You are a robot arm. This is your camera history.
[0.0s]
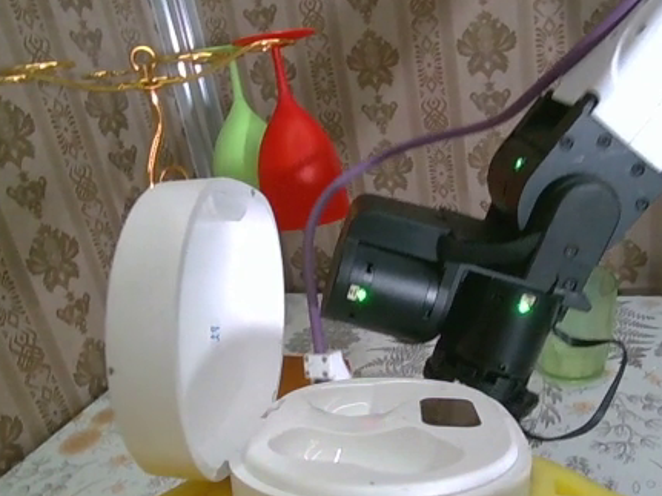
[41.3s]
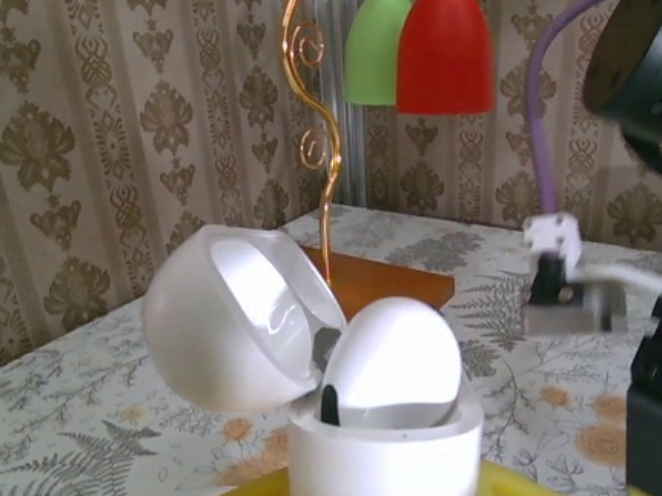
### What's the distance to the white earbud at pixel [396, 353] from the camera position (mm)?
Roughly 63 millimeters

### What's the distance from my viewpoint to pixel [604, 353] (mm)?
Roughly 449 millimeters

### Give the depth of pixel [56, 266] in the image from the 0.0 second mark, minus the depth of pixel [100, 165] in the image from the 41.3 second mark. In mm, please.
87 millimeters

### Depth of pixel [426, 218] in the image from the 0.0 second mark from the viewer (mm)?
Roughly 310 millimeters

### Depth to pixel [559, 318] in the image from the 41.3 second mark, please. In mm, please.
Roughly 252 millimeters

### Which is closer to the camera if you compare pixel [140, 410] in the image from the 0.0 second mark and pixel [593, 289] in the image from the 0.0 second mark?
Pixel [140, 410] in the image from the 0.0 second mark

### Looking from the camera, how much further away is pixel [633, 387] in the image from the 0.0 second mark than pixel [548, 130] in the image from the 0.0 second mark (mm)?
Roughly 226 millimeters

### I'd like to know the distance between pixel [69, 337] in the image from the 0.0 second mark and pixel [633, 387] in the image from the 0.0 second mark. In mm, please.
Roughly 581 millimeters

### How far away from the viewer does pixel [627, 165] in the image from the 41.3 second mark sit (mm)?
Roughly 667 millimeters

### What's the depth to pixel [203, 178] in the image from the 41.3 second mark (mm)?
Roughly 683 millimeters

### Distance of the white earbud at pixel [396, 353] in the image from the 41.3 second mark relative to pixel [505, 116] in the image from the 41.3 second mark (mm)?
Roughly 722 millimeters

